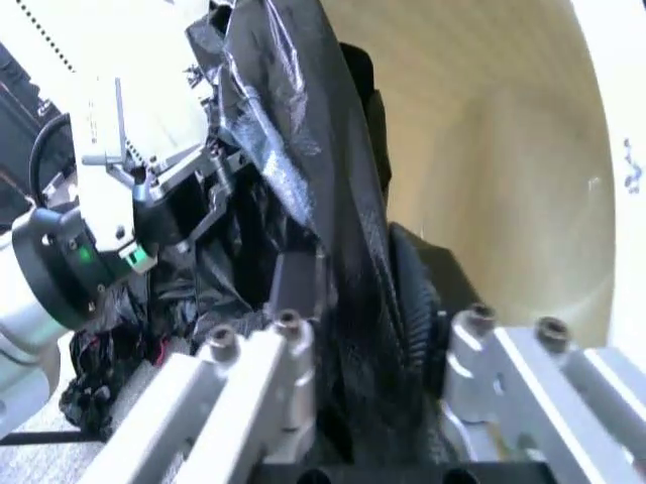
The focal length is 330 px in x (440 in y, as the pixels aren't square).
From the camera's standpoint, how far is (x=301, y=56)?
0.114 m

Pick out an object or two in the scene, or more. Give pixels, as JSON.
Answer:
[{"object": "bag", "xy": [303, 131]}]

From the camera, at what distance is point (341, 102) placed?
11.6 centimetres

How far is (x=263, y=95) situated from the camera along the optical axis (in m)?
0.115
